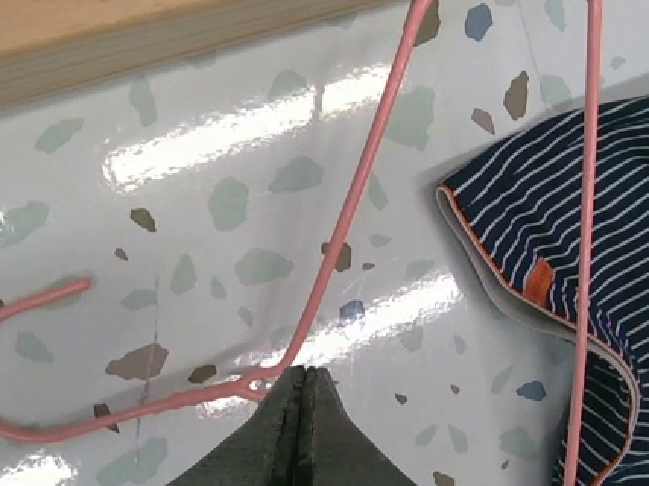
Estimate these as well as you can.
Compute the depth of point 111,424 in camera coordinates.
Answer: ~20.5 cm
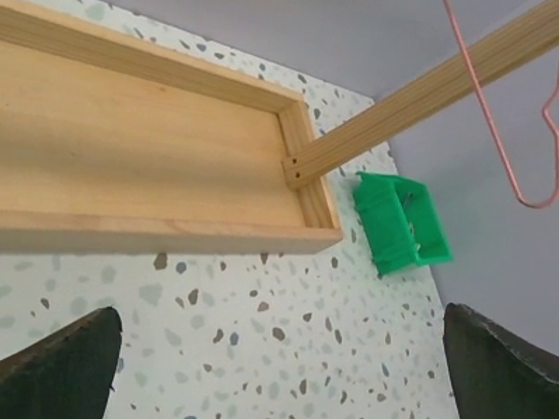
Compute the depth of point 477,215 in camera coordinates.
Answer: ~94.7 cm
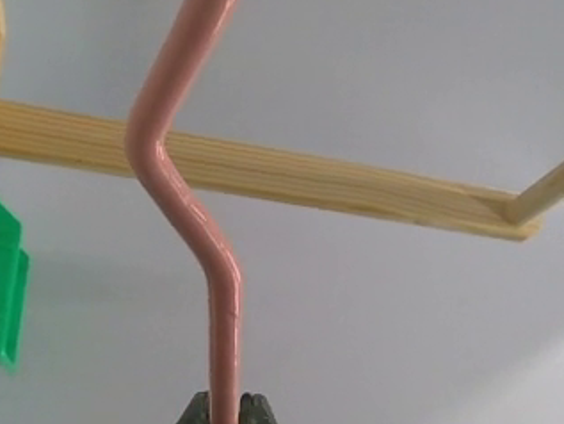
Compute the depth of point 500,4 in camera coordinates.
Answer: ~76.4 cm
